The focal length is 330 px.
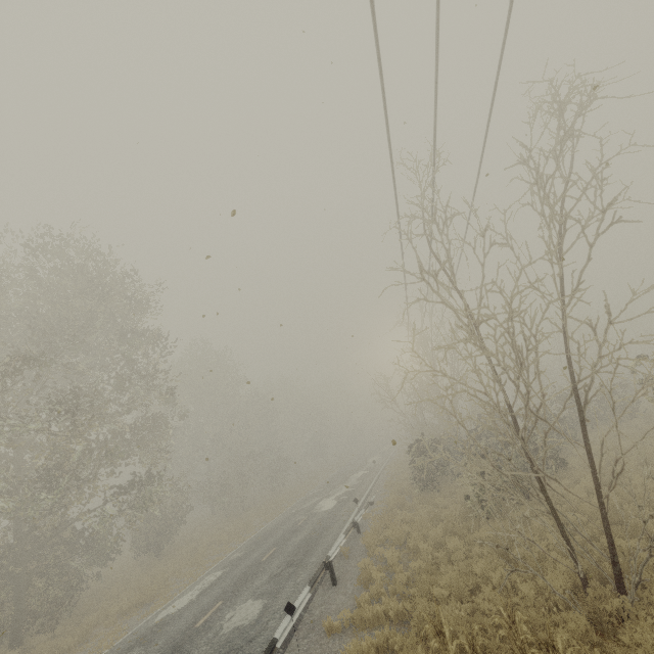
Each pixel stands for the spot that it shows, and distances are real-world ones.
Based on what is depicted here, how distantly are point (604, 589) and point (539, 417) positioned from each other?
3862mm

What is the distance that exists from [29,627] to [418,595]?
1811 cm

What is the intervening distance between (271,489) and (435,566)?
31.5m

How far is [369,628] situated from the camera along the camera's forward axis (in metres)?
8.47

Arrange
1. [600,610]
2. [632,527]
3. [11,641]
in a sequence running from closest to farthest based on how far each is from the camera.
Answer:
[600,610]
[632,527]
[11,641]

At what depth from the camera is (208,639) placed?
32.2 feet

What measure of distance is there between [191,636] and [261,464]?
26173 millimetres

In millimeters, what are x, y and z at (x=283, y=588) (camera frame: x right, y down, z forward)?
(-1584, 9525, 11930)

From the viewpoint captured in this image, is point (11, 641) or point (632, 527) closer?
point (632, 527)

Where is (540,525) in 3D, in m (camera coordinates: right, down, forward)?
(6.92, 6.45, 10.62)

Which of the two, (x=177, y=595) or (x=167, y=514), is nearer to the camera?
(x=177, y=595)

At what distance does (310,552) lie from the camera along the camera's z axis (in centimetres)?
1487

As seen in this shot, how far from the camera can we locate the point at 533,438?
16641 mm

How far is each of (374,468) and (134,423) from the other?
81.4 feet

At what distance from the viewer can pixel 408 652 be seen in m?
6.70

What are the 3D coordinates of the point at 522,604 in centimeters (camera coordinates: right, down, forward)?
(434, 615, 725)

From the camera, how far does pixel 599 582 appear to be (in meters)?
7.53

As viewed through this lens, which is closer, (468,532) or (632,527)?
(632,527)

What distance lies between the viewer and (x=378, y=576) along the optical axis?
10195 millimetres

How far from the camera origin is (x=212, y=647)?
9.32 metres

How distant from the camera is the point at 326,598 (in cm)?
1070

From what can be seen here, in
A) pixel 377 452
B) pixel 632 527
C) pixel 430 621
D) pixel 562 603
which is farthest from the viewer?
pixel 377 452

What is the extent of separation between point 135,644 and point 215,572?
17.6 ft
